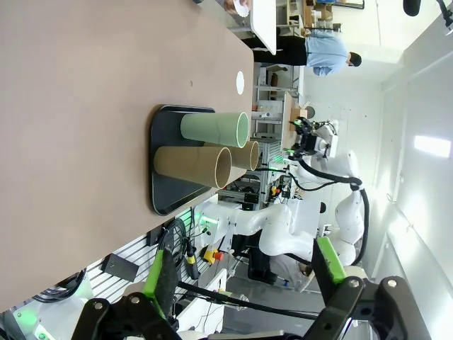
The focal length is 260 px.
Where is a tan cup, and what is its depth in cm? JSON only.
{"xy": [205, 166], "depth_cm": 49.8}
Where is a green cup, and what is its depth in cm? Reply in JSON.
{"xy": [224, 129], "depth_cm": 58.5}
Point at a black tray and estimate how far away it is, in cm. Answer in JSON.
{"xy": [170, 193], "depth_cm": 64.1}
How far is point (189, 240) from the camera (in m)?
1.024
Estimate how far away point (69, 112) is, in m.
0.335
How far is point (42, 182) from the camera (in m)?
0.308
